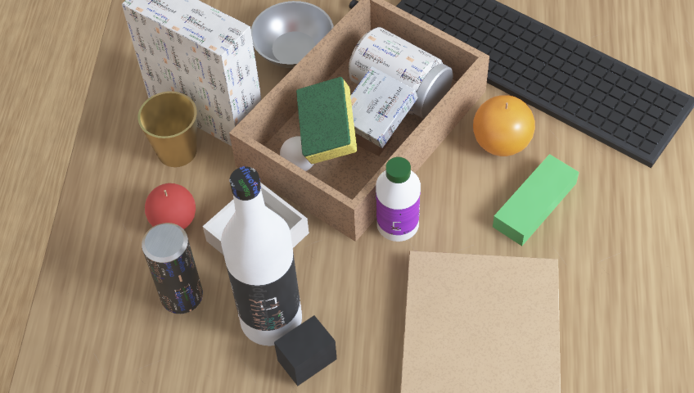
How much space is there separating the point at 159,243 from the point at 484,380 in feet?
1.329

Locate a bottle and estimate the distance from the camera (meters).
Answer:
(260,263), 1.213 meters

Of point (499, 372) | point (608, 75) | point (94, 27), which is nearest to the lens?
point (499, 372)

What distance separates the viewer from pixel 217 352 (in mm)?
1369

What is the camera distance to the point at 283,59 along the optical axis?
1614mm

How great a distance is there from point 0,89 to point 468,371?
163.3cm

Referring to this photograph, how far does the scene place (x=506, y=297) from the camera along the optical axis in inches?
54.03

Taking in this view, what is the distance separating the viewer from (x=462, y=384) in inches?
51.66

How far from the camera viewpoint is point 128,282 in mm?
1427

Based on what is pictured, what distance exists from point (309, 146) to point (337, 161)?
0.087 m

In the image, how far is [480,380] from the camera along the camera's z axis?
131.4 cm

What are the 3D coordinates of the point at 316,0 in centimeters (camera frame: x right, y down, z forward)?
(-4.5, -28.9, 168.0)

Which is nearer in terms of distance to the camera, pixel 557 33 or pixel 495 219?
pixel 495 219

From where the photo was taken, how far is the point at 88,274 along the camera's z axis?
56.48 inches

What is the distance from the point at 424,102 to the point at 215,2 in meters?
0.388

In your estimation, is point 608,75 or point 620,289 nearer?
point 620,289

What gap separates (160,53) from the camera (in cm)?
146.0

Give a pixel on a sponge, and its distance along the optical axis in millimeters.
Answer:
(326, 120), 1443 millimeters

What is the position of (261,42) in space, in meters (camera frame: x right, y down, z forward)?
(-0.121, -0.219, 1.616)
